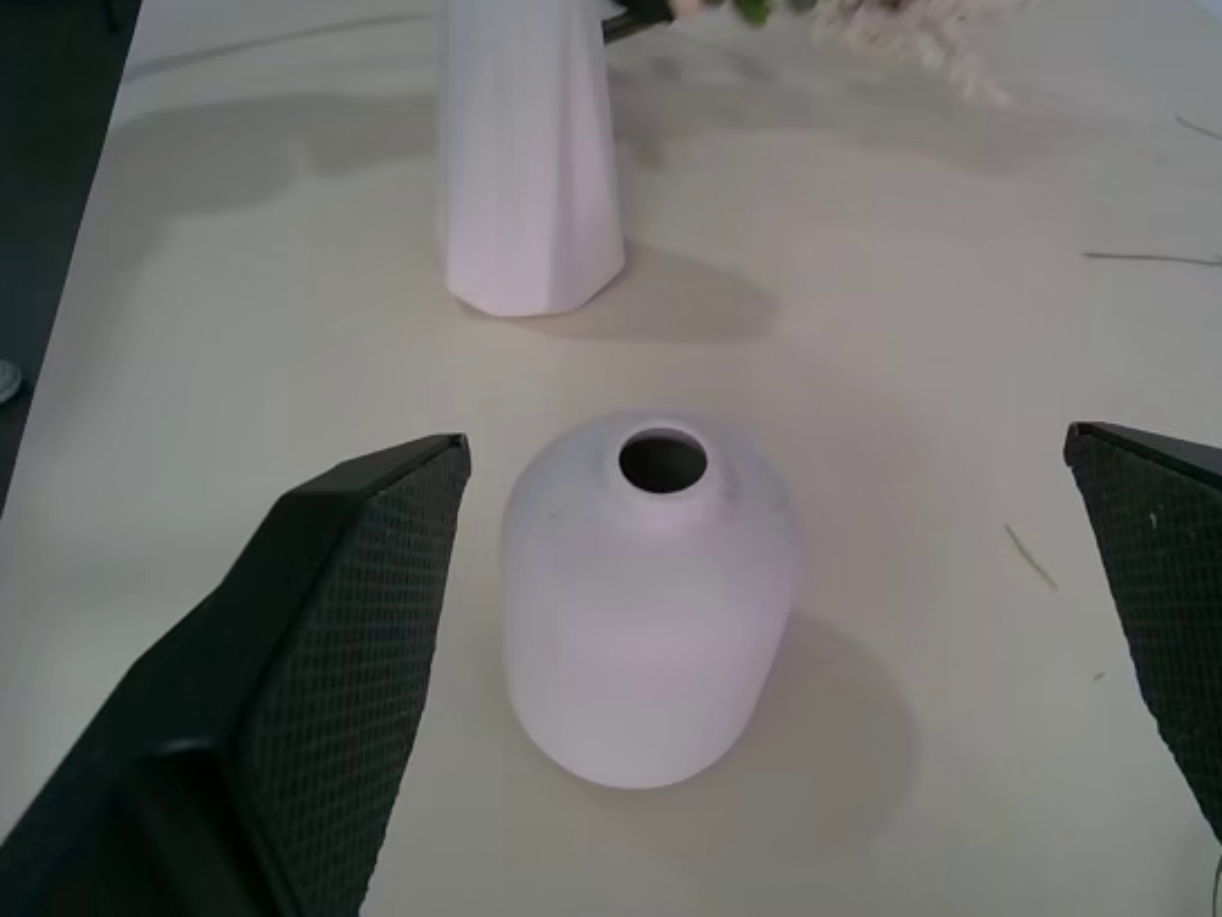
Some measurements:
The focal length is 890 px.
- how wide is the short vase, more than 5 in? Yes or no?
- No.
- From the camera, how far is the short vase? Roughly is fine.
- 7 in, roughly.
